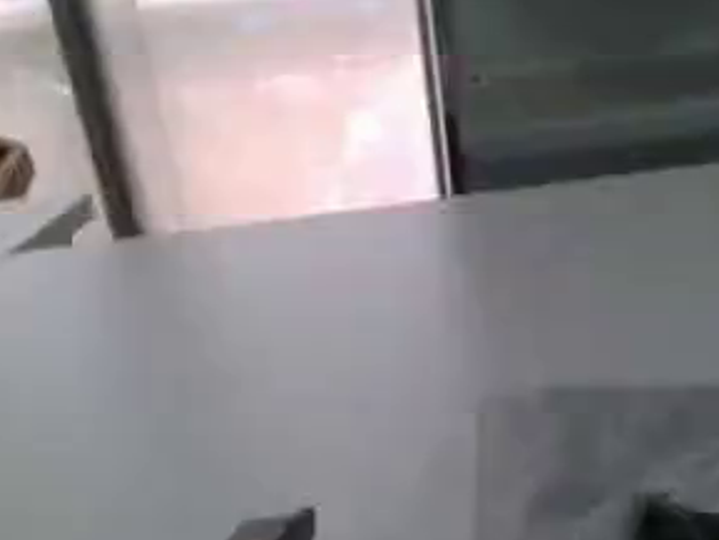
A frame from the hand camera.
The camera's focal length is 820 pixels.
- lens-to-pixel (700, 352) distance: 32.7 cm
- z offset pixel (309, 108) from pixel (692, 23): 29.0 cm
- pixel (277, 95) depth value: 170.0 cm
- pixel (1, 384) distance from viewpoint: 40.8 cm
- pixel (590, 297) z-depth: 39.7 cm
- pixel (523, 424) depth: 29.8 cm
